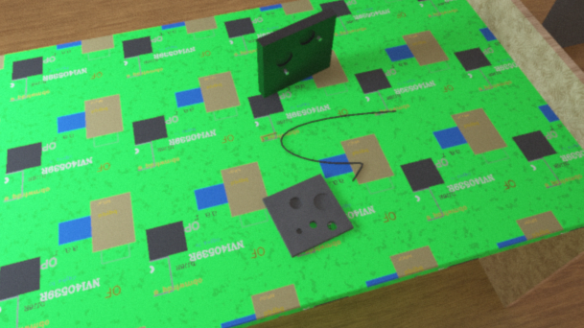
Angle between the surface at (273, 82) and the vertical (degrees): 0
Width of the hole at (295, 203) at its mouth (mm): 25
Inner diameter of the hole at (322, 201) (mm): 36
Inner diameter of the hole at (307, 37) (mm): 39
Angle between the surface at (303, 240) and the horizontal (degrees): 0
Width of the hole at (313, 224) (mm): 15
